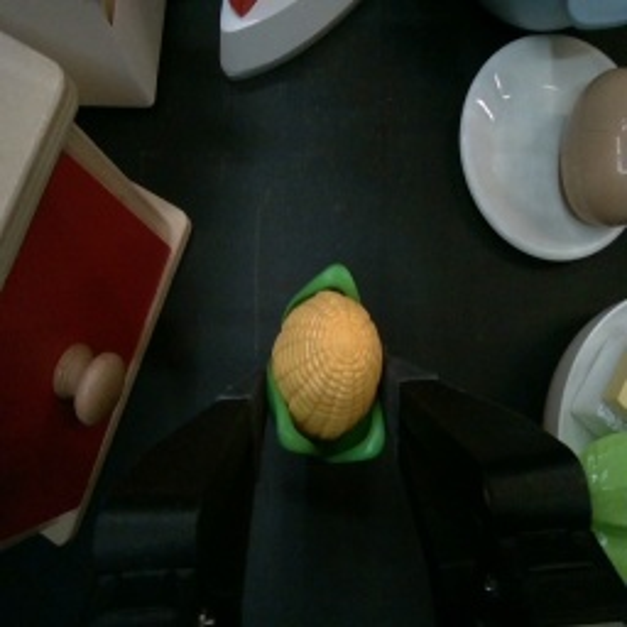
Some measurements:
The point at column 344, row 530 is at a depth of 19 centimetres.
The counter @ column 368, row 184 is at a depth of 21 centimetres.
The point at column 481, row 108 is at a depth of 20 centimetres.
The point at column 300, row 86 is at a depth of 22 centimetres.
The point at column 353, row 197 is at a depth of 21 centimetres.
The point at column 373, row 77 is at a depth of 21 centimetres.
